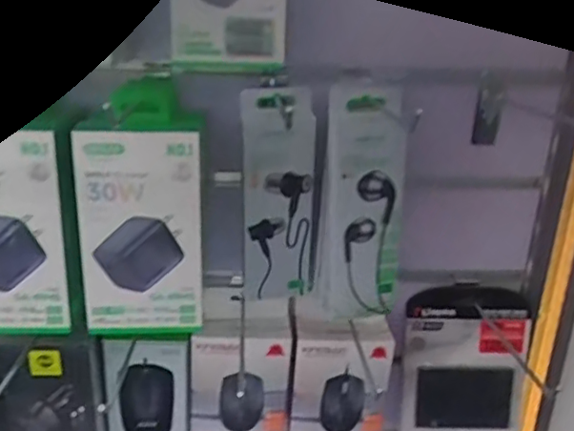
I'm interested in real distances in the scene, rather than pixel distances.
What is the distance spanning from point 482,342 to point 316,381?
0.18 m

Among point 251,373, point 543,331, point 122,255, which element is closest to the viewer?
point 122,255

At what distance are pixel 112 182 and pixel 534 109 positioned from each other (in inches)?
14.52

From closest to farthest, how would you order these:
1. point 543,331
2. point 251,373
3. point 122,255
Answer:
point 122,255
point 251,373
point 543,331

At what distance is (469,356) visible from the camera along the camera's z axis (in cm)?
63.4

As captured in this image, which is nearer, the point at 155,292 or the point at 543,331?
the point at 155,292

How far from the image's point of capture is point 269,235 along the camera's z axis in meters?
0.53

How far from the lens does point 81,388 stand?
55.0 cm

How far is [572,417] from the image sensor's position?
2.673ft

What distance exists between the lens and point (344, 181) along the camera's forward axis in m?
0.48

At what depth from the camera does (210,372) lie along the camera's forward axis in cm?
58.3

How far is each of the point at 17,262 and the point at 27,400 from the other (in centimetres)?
16.3

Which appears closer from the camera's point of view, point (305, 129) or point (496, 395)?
point (305, 129)

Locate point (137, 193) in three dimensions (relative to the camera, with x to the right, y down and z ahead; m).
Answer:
(-0.109, -0.016, 0.444)

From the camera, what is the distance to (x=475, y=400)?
25.23 inches

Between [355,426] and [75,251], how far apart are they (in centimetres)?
34.4

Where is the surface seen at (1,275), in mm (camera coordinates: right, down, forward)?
(-215, 45, 460)

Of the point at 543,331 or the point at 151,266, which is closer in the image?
the point at 151,266

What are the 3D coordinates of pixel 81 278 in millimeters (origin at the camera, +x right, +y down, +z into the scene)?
(-156, 48, 464)

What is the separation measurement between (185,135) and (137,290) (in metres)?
0.13

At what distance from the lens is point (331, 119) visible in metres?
0.47

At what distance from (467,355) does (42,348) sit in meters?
0.41

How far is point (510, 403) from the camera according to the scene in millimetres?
641
